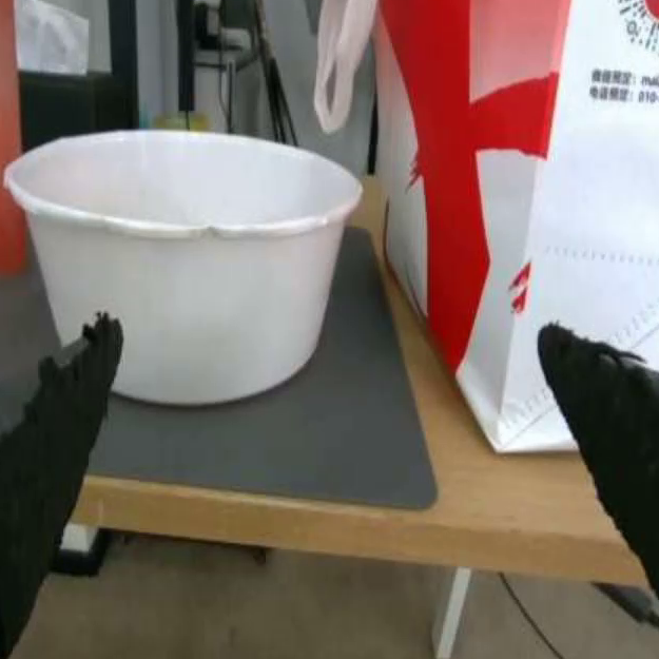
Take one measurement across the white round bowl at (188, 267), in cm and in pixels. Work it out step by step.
Real size ≈ 17.9 cm
Opposite edges: (39, 267), (334, 267)
Apparent size = 334 − 39 = 295 px
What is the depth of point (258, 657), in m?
1.089
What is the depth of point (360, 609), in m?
1.200
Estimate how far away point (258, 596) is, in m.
1.201
